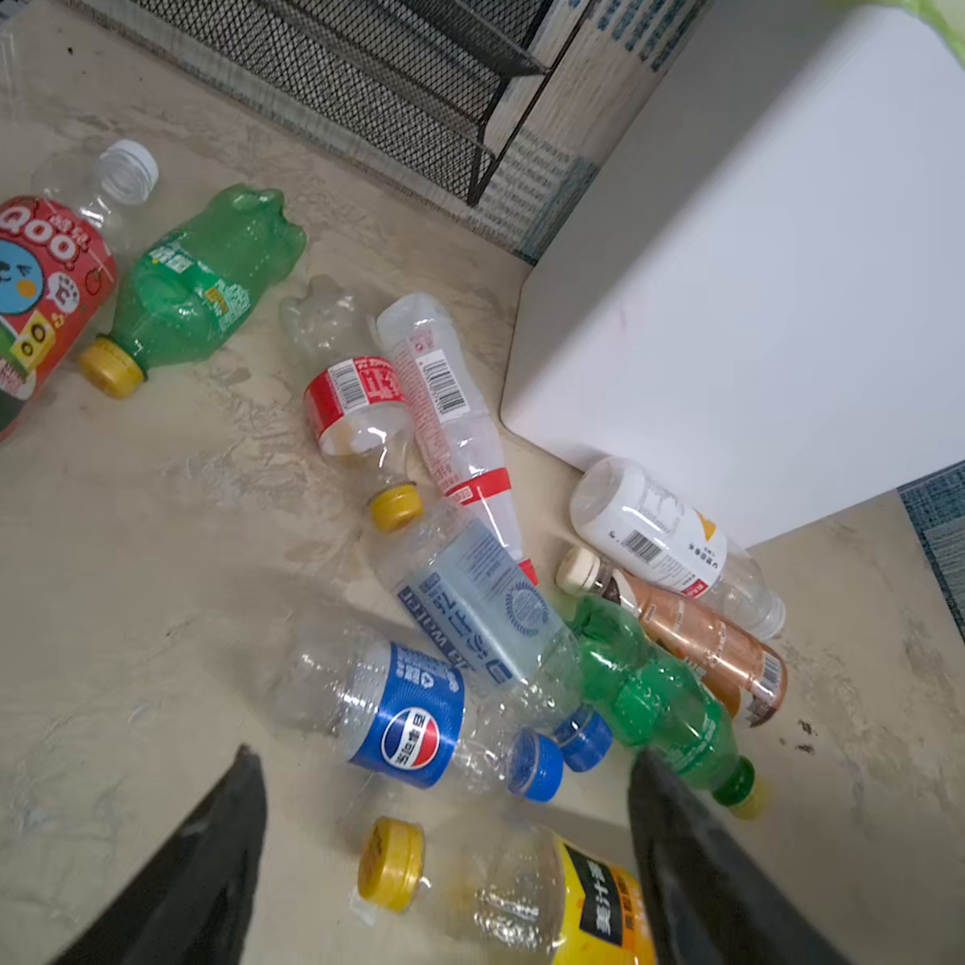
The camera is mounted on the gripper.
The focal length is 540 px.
the yellow cap @ (393, 849) observed depth	0.228 meters.
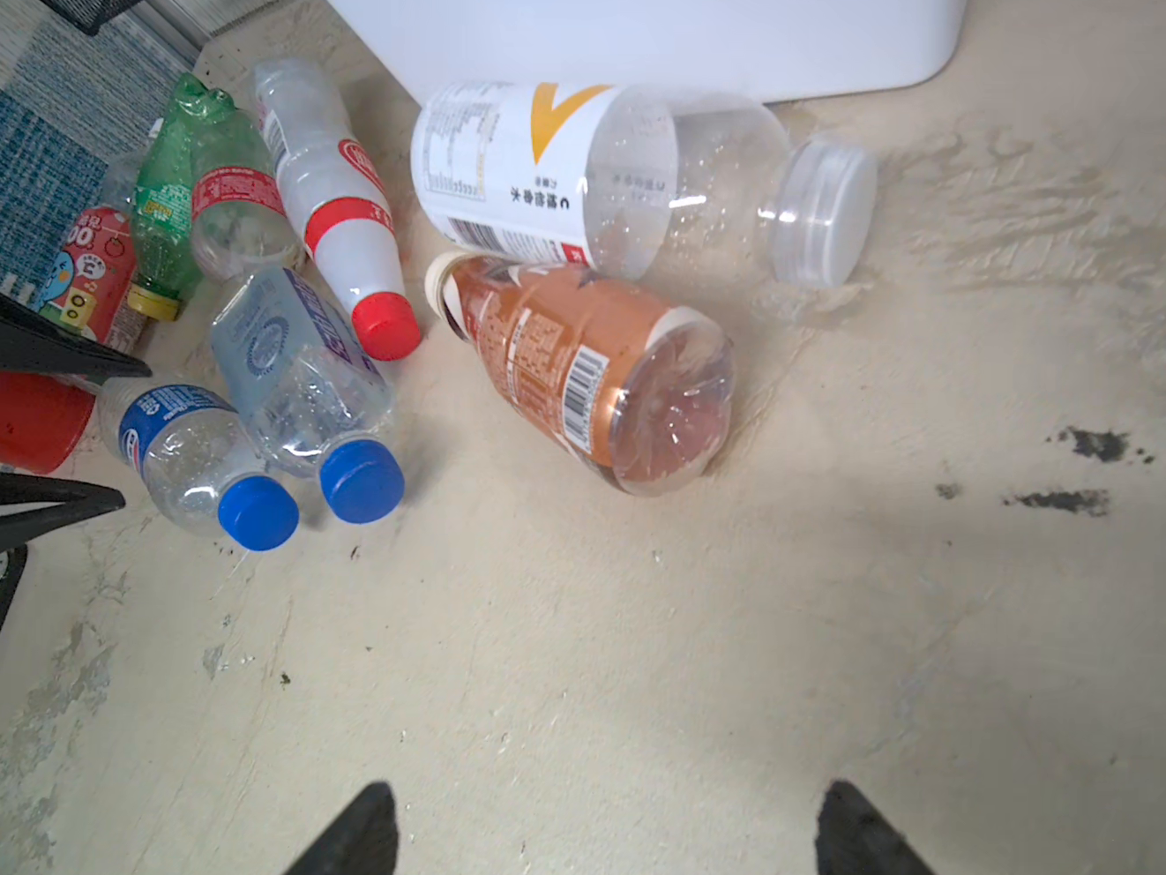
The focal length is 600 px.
the soda bottle @ (309, 390) observed depth	0.267 meters.
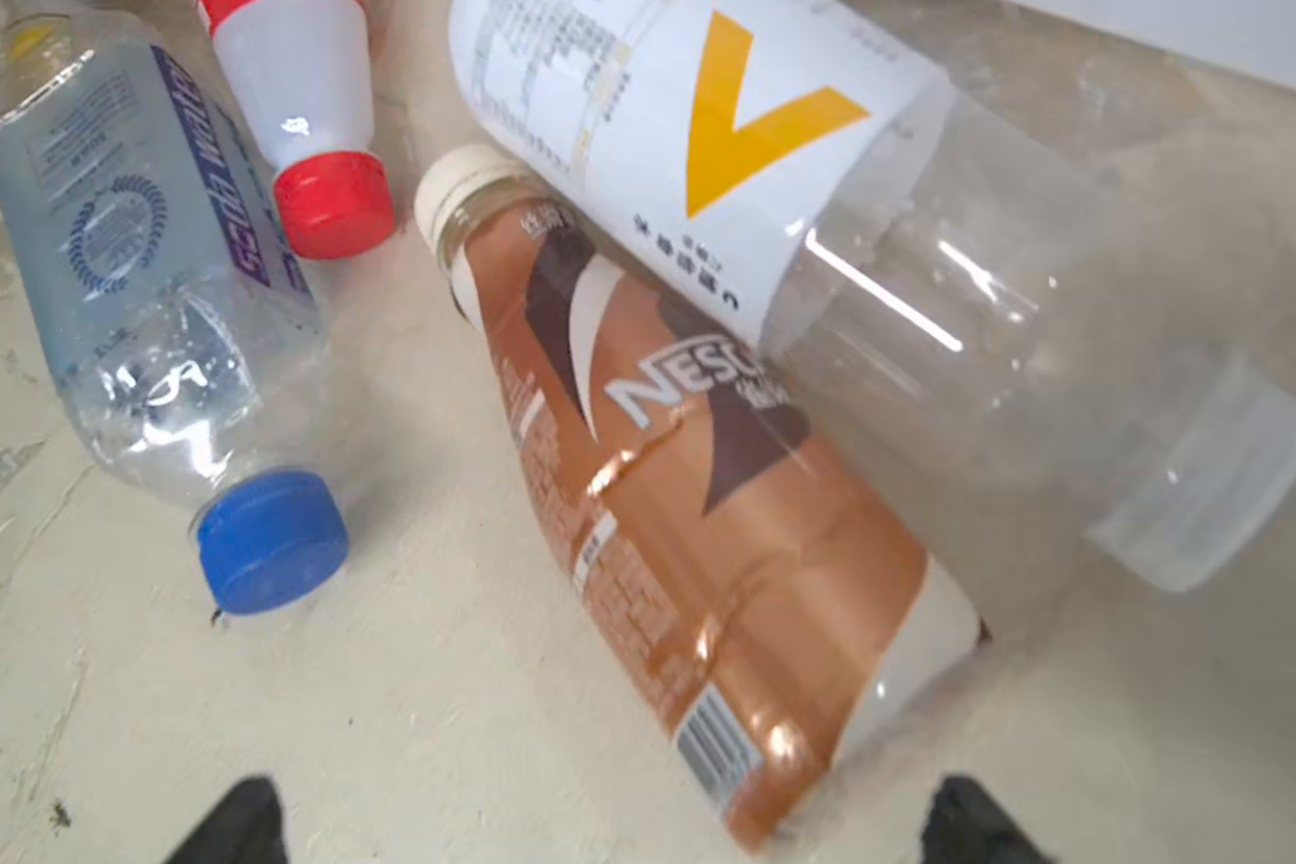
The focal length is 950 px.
the brown bottle observed depth	0.159 meters.
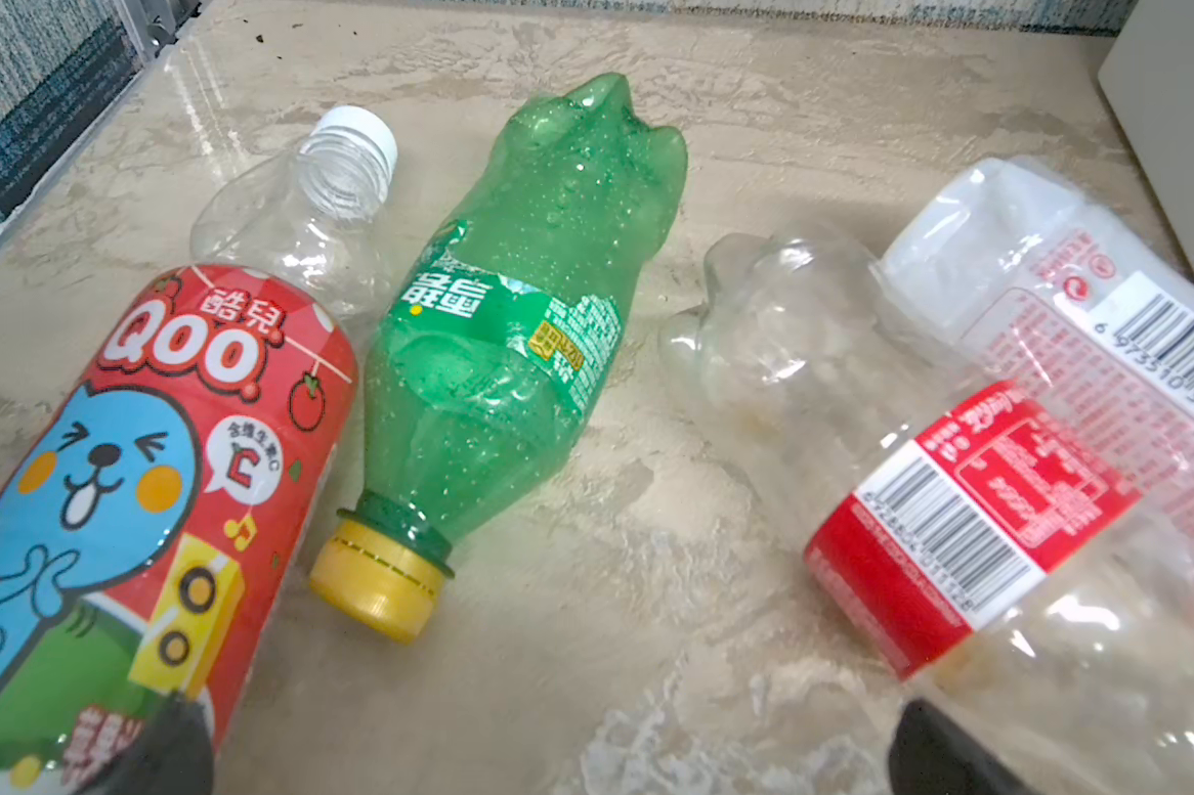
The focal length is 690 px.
the yellow cap @ (373, 578) observed depth	0.153 meters.
